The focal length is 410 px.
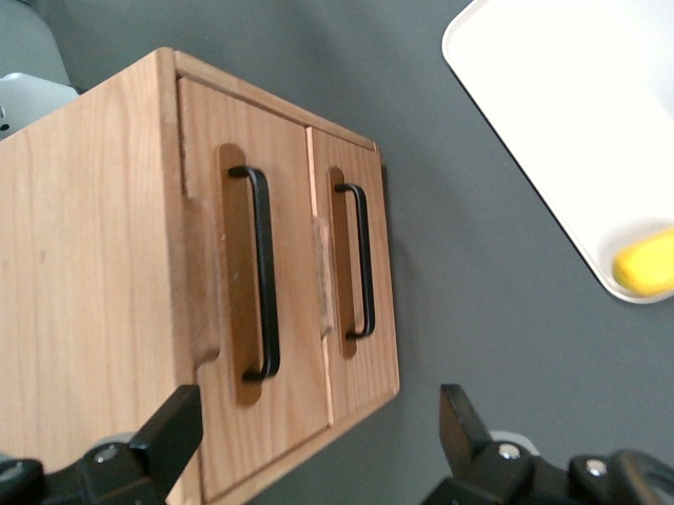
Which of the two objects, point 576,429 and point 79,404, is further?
point 576,429

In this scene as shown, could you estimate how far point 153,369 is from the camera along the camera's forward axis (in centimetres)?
27.2

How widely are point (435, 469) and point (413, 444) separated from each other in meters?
0.04

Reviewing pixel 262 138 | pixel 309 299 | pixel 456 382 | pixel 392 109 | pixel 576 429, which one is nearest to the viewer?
pixel 262 138

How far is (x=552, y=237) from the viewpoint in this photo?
438 millimetres

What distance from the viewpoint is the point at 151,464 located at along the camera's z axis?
0.10 metres

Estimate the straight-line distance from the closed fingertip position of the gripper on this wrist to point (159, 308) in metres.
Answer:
0.16

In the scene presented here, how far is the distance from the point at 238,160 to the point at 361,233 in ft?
0.54

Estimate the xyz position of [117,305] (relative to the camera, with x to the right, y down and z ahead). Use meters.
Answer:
(-0.162, 0.038, 0.292)

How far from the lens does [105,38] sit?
3.012 feet

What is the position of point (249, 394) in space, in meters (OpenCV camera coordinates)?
(-0.072, 0.109, 0.314)

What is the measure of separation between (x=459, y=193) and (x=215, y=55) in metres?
0.52

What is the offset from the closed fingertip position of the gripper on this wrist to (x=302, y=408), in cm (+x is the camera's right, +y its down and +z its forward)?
(-2.5, 8.7, 20.9)

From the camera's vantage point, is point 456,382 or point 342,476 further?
point 342,476

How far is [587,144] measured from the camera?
16.47 inches

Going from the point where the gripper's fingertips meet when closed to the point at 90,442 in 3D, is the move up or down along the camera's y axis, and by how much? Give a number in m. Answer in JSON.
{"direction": "down", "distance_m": 0.092}

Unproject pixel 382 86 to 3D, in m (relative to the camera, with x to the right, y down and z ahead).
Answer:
(0.055, -0.225, 0.546)

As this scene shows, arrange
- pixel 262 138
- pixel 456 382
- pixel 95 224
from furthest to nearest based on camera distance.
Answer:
pixel 456 382 > pixel 262 138 > pixel 95 224

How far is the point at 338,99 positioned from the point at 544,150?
0.951 feet

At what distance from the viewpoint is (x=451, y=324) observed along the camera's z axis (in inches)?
19.75

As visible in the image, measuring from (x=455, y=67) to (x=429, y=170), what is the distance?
12.7 cm

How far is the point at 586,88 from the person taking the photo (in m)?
0.42

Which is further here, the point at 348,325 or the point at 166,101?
the point at 348,325

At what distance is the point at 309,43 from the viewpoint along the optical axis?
608 mm

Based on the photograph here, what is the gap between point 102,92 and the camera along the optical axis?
0.998ft

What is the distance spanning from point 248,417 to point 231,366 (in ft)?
0.14

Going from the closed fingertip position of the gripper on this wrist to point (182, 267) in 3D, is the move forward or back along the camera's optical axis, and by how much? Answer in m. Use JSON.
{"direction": "forward", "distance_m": 0.120}
